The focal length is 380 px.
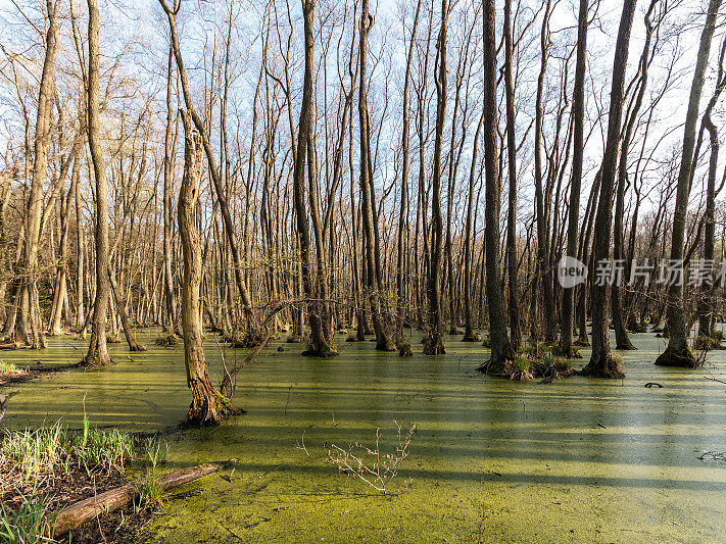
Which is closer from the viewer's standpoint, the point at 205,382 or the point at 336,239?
the point at 205,382

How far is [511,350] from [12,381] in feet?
27.7

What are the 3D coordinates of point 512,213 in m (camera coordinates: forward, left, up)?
(8.58, -3.39, 1.32)

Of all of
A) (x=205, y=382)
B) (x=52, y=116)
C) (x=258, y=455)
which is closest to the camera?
(x=258, y=455)

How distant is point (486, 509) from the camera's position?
2367 mm

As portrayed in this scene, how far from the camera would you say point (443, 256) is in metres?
16.3

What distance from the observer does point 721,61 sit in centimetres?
904

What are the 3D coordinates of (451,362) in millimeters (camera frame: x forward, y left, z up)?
(8056, -1893, -1927)

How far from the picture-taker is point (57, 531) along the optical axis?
210 centimetres

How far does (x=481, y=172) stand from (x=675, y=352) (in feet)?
36.5

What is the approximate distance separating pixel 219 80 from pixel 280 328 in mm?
9355

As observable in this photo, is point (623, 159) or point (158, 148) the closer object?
point (623, 159)

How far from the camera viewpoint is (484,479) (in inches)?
110

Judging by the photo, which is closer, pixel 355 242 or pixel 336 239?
pixel 355 242

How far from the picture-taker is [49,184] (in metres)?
12.0

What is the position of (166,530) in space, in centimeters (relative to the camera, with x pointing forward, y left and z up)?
(223, 112, -148)

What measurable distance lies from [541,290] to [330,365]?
9909mm

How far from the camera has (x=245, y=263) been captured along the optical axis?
18.0 ft

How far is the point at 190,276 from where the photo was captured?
13.5 ft

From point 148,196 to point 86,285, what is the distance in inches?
237

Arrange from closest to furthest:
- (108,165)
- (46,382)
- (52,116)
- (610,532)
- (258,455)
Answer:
(610,532) → (258,455) → (46,382) → (52,116) → (108,165)

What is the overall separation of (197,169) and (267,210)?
10.5 meters

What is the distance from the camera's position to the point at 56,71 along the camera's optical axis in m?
11.9
